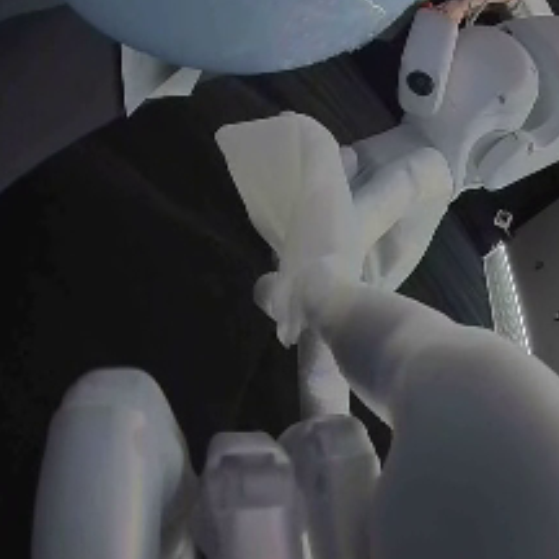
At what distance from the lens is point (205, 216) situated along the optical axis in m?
0.90

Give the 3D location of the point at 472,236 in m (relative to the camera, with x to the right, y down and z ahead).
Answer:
(1.591, -0.362, 2.665)

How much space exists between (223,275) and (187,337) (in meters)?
0.18

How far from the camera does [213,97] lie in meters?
1.17

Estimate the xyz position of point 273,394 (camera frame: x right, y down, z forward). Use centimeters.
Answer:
(-1.8, 20.1, 76.1)

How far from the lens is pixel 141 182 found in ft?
2.70

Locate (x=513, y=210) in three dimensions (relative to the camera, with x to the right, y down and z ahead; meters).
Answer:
(1.820, -0.552, 2.395)

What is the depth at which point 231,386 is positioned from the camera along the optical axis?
71.1 centimetres

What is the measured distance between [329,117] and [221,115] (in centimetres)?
72.4

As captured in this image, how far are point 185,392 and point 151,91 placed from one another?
0.42 metres

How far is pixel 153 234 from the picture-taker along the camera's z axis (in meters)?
0.78

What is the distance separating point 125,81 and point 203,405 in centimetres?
46.5

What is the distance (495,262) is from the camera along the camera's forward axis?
2460mm

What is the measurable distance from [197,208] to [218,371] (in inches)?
13.82

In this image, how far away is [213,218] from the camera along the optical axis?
90.9 cm

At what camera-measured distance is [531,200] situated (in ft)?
7.46

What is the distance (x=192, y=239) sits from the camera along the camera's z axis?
0.84 meters
